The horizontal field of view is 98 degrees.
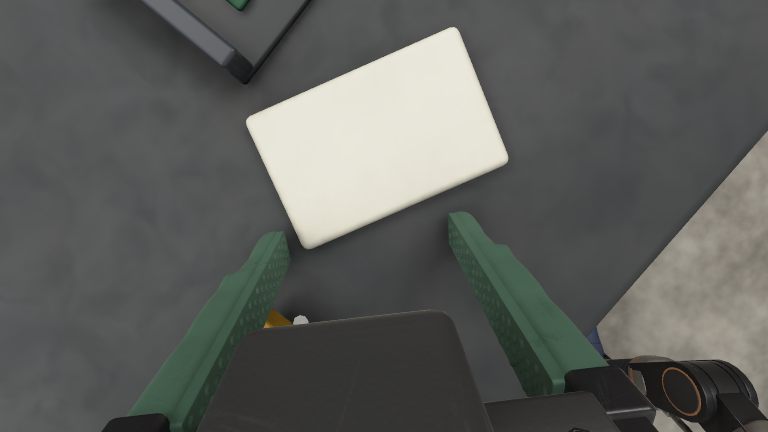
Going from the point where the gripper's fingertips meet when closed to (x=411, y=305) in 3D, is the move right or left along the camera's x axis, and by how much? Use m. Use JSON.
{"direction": "right", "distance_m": 0.022}

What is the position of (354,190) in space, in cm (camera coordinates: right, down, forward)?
(-1.4, -1.2, 16.1)

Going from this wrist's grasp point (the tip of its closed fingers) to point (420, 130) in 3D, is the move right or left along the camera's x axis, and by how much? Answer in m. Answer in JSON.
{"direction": "right", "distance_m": 0.025}

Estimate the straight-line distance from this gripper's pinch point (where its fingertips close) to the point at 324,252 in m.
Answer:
0.024

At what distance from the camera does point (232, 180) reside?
167 mm

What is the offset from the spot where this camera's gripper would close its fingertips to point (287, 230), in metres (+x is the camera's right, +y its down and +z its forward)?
(-0.041, -0.003, 0.002)

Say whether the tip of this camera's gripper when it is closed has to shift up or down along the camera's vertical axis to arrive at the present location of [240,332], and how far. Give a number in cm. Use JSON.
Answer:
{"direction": "down", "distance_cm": 2.5}

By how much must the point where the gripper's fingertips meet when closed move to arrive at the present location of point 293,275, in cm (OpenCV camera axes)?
(-3.8, 2.0, 0.4)

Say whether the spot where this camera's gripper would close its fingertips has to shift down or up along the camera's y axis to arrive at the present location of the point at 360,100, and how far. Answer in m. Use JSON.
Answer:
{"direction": "up", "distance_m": 0.064}

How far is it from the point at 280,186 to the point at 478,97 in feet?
0.336

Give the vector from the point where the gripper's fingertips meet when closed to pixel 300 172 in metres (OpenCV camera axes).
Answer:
(-0.032, -0.031, -0.009)

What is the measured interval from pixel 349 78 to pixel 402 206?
0.212ft

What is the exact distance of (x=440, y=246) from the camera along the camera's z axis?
0.172m

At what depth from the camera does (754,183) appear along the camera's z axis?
3.640ft

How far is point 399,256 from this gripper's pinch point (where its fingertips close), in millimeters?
19

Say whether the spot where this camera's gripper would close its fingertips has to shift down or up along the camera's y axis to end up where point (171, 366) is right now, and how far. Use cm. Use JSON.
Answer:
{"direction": "down", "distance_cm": 2.8}

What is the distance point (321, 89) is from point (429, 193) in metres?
0.070

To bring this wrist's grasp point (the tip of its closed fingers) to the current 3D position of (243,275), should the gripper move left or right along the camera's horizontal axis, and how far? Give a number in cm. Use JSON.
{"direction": "left", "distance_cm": 4.5}

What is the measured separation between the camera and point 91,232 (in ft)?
0.550

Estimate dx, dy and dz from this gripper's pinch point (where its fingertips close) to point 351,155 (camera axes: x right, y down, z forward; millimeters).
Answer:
(-8, -39, -9)
